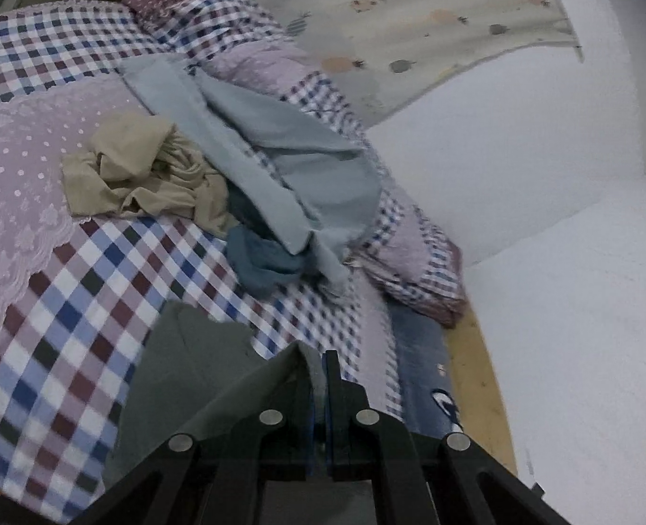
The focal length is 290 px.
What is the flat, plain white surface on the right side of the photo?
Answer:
A wall
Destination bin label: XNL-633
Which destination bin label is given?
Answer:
XNL-633
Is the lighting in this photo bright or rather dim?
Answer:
The lighting is rather dim and muted.
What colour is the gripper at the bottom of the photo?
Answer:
The gripper is black.
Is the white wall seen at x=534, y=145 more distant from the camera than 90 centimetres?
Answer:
yes
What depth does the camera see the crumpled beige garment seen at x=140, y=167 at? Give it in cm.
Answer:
32.6 centimetres
